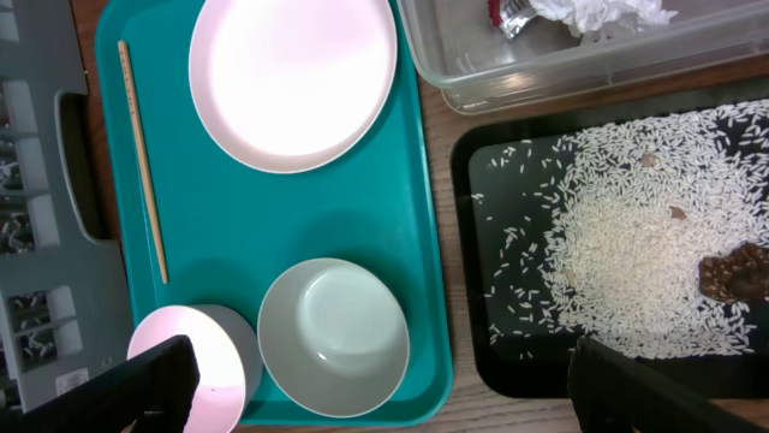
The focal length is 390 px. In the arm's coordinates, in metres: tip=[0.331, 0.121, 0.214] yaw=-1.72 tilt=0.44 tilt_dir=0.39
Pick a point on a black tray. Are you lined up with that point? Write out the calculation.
Black tray: at (722, 377)
Spot straight below the gripper: (449, 245)
Offset right in the picture ≈ 0.185 m
Offset up in the picture ≈ -0.082 m
Picture right, in the arm's axes = (cos(yaw), sin(yaw)) = (cos(-1.72), sin(-1.72)) = (-0.149, -0.989)
Picture up, in the arm's axes = (-sin(yaw), cos(yaw)) = (0.989, -0.149)
Move = offset right × picture right + offset up × picture up = 0.185 × (-0.149, -0.989) + (-0.082) × (0.989, -0.149) = (-0.109, -0.171) m
Goal = tip + move = (0.331, 0.121) + (-0.109, -0.171) = (0.222, -0.050) m
Length of the move = √((-0.109)² + (-0.171)²) = 0.203 m
Lined up (within 0.02 m)? 0.203 ≥ 0.02, so no
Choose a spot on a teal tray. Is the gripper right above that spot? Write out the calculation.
Teal tray: at (252, 221)
Spot straight below the gripper: (449, 245)
Offset right in the picture ≈ -0.176 m
Offset up in the picture ≈ 0.016 m
Picture right, in the arm's axes = (cos(yaw), sin(yaw)) = (cos(-1.72), sin(-1.72)) = (-0.149, -0.989)
Picture up, in the arm's axes = (-sin(yaw), cos(yaw)) = (0.989, -0.149)
Move = offset right × picture right + offset up × picture up = -0.176 × (-0.149, -0.989) + 0.016 × (0.989, -0.149) = (0.042, 0.172) m
Goal = tip + move = (0.331, 0.121) + (0.042, 0.172) = (0.373, 0.293) m
Length of the move = √(0.042² + 0.172²) = 0.177 m
Lined up (within 0.02 m)? 0.177 ≥ 0.02, so no
